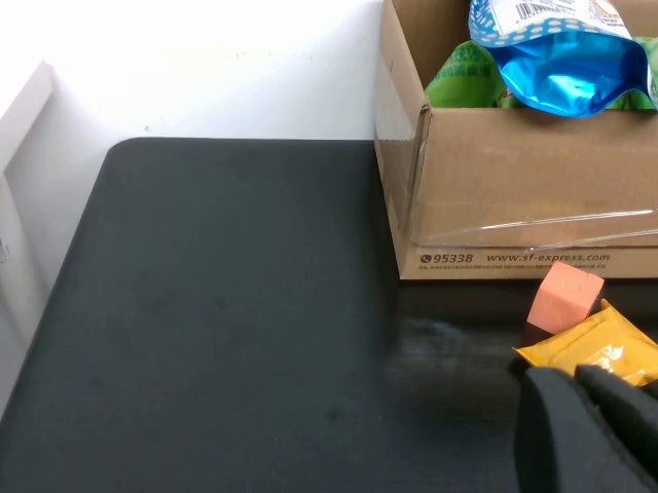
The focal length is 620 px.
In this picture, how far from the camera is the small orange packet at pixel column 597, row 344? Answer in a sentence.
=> From the viewpoint of this photo, the small orange packet at pixel column 597, row 344 is 409 millimeters away.
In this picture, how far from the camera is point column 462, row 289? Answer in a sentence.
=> From the viewpoint of this photo, point column 462, row 289 is 489 millimeters away.
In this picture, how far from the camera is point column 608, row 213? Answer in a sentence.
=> From the viewpoint of this photo, point column 608, row 213 is 445 millimeters away.
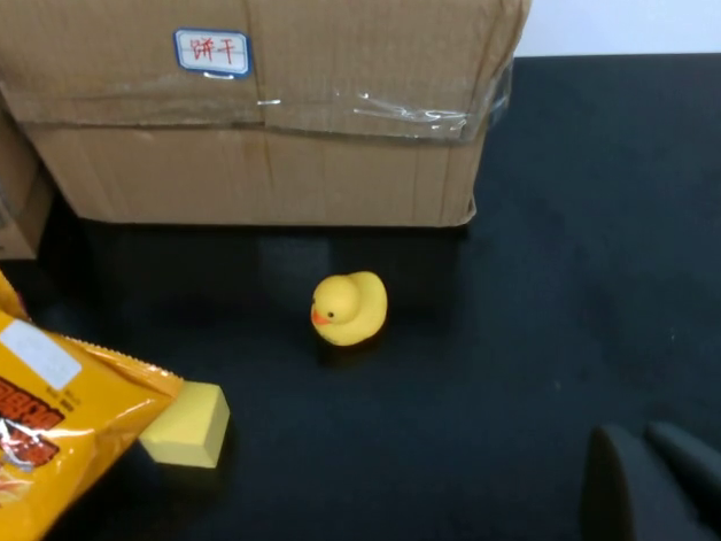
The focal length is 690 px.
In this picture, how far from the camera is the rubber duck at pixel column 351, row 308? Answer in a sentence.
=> From the viewpoint of this photo, the rubber duck at pixel column 351, row 308 is 417 millimeters away.
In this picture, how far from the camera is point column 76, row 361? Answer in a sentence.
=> From the viewpoint of this photo, point column 76, row 361 is 331 millimeters away.
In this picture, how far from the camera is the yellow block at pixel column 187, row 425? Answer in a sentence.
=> From the viewpoint of this photo, the yellow block at pixel column 187, row 425 is 366 millimeters away.
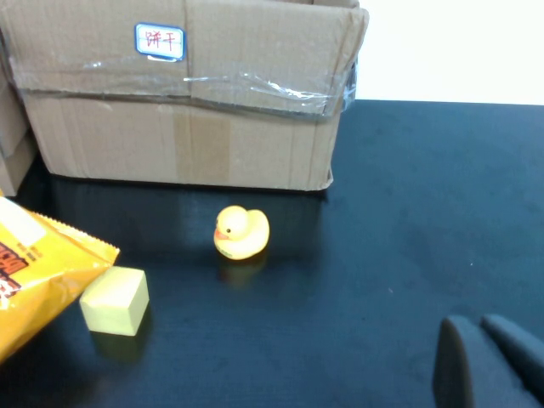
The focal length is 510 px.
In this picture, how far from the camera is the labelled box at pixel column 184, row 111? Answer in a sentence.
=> From the viewpoint of this photo, the labelled box at pixel column 184, row 111 is 455 millimeters away.
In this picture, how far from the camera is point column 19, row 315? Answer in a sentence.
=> From the viewpoint of this photo, point column 19, row 315 is 316 millimeters away.
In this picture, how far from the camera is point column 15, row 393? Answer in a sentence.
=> From the viewpoint of this photo, point column 15, row 393 is 345 millimeters away.
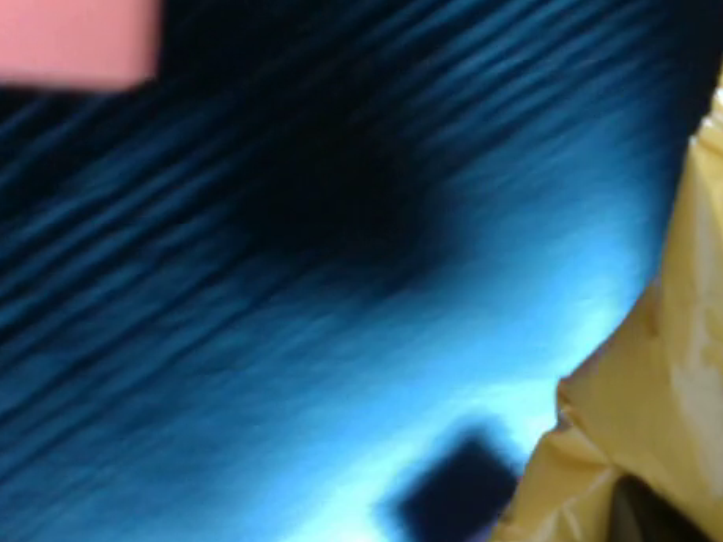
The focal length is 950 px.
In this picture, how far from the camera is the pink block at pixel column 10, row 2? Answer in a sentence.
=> From the viewpoint of this photo, the pink block at pixel column 10, row 2 is 164 millimeters away.
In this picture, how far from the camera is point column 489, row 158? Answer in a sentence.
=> From the viewpoint of this photo, point column 489, row 158 is 199 millimeters away.
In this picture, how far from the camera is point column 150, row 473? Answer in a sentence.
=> From the viewpoint of this photo, point column 150, row 473 is 193 millimeters away.
